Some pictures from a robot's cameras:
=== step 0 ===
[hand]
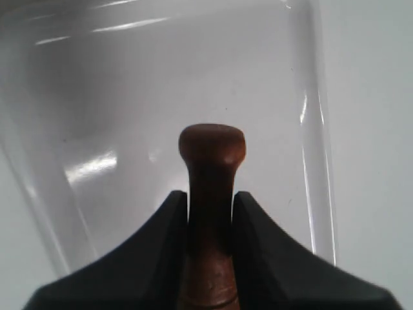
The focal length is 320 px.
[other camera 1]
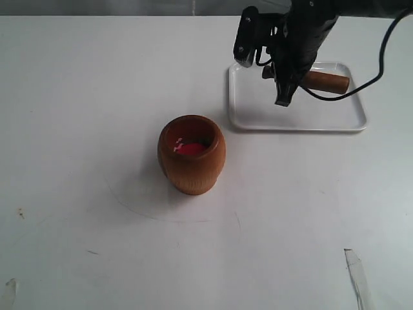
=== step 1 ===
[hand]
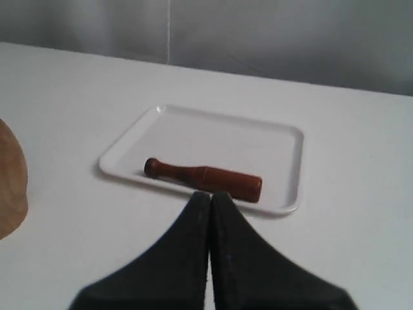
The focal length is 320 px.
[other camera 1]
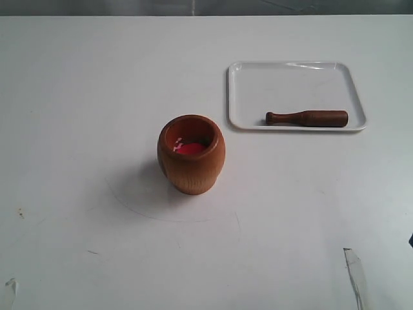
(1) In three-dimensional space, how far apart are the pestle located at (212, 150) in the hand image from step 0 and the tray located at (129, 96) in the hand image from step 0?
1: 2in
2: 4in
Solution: 2: 4in
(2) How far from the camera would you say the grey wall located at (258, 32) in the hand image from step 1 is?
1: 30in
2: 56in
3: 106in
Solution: 1: 30in
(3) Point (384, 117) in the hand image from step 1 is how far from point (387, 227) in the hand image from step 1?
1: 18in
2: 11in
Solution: 2: 11in
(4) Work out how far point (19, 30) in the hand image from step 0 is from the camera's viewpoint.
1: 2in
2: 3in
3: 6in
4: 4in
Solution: 3: 6in
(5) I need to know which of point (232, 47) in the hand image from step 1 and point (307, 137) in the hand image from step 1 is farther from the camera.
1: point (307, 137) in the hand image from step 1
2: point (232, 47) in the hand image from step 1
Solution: 2: point (232, 47) in the hand image from step 1
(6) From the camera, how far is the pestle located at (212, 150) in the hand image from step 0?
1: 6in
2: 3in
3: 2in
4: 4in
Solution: 4: 4in
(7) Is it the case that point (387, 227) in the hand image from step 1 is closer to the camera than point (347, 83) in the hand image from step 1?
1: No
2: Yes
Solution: 2: Yes
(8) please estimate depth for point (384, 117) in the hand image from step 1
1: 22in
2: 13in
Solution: 1: 22in
